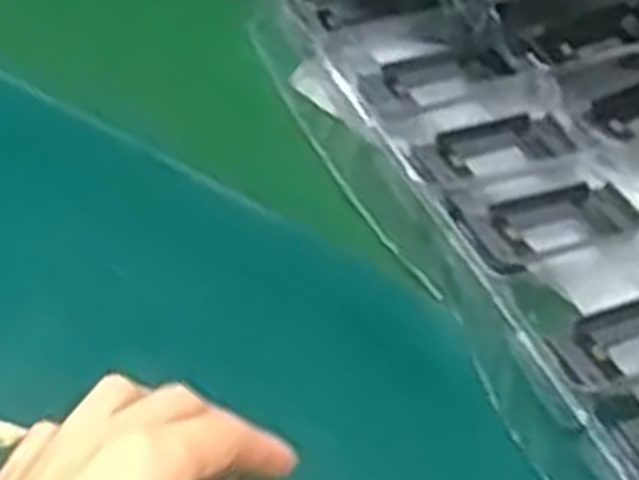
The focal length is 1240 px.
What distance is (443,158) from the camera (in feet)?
1.829

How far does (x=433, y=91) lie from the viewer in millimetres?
595

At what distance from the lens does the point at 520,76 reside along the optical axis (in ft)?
1.964

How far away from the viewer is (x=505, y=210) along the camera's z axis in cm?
53.4

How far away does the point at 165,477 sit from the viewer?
14.11 inches

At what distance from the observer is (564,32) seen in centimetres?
63.3

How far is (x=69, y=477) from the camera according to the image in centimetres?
35.5

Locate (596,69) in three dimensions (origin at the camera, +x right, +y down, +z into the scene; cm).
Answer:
(13.5, -8.3, 60.8)

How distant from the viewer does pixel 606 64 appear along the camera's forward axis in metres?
0.612

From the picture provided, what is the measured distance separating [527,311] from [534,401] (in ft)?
0.140

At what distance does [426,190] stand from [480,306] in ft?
0.212

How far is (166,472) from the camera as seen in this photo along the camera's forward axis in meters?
0.360

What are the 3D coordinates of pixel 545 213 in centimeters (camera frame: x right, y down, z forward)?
(9.8, -1.1, 53.5)

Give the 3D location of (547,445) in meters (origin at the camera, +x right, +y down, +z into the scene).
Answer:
(0.085, 0.076, 0.455)
